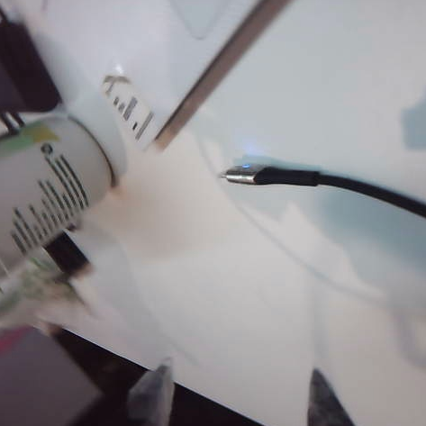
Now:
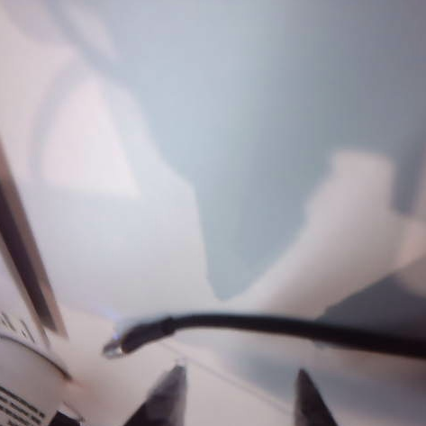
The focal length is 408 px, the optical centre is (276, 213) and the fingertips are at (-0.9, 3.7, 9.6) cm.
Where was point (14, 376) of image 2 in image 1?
[79, 158]
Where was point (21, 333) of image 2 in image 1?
[130, 125]
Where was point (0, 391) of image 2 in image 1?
[64, 164]
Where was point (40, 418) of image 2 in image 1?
[85, 204]
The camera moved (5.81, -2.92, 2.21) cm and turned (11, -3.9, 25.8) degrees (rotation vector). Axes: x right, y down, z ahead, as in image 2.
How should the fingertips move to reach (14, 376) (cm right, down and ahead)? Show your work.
In image 1: (79, 158)
Lens distortion: small
With the camera's turn undone = (79, 158) rotated by (-11, 3.9, -25.8) degrees = (122, 318)
Disparity in x = 122 − 14 = 108 px
Pixels from centre = 122 − 276 = -154 px
Depth = (focal length × move right − pixels from centre × move ahead) / disparity = (408 × 5.81 − (-154) × 2.21) / 108 = (2370.48 − (-340.34)) / 108 = 2710.82 / 108 = 25.1 cm
Right of the camera = (x − centre x) × depth / focal length = (14 − 276) × 25.1 / 408 = -16.1 cm
Down from the camera = (y − centre y) × depth / focal length = (376 − 213) × 25.1 / 408 = 10.0 cm
From the fingertips = (right, down, depth) − fingertips = (-16.1, 10.0, 25.1) − (-0.9, 3.7, 9.6) = (-15.2, 6.3, 15.5) cm
Would closing now pinch that exact spot? no
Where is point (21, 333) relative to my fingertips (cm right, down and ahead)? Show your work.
In image 1: (130, 125)
Lens distortion: small
With the camera's turn undone = (130, 125) rotated by (-11, 3.9, -25.8) degrees = (155, 267)
Disparity in x = 155 − 21 = 134 px
Pixels from centre = 155 − 276 = -121 px
Depth = (focal length × move right − pixels from centre × move ahead) / disparity = (408 × 5.81 − (-121) × 2.21) / 134 = (2370.48 − (-267.41)) / 134 = 2637.89 / 134 = 19.7 cm
Right of the camera = (x − centre x) × depth / focal length = (21 − 276) × 19.7 / 408 = -12.3 cm
Down from the camera = (y − centre y) × depth / focal length = (333 − 213) × 19.7 / 408 = 5.8 cm
From the fingertips = (right, down, depth) − fingertips = (-12.3, 5.8, 19.7) − (-0.9, 3.7, 9.6) = (-11.4, 2.1, 10.1) cm
Would closing now pinch that exact spot? no
